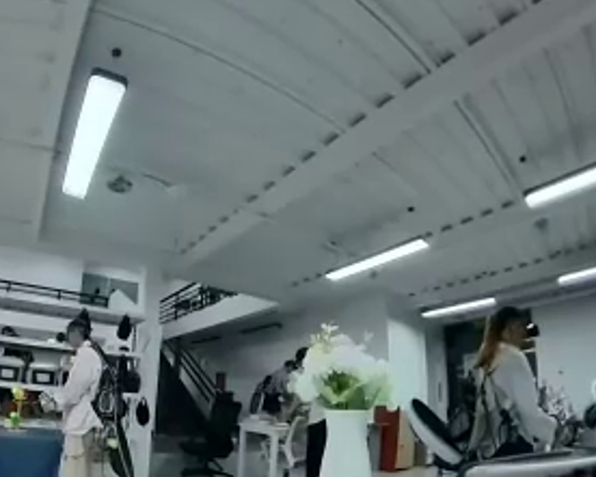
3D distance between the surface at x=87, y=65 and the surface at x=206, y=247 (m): 2.49
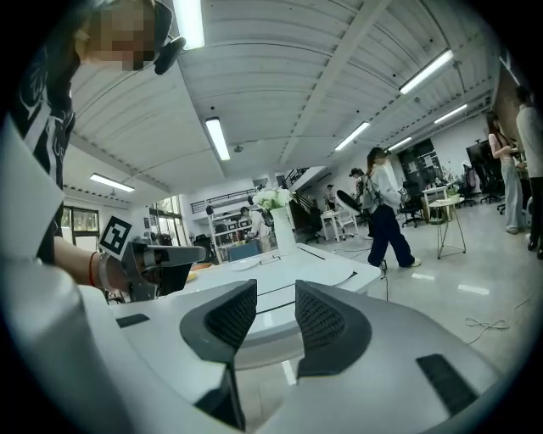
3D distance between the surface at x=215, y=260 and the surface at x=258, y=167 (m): 3.24
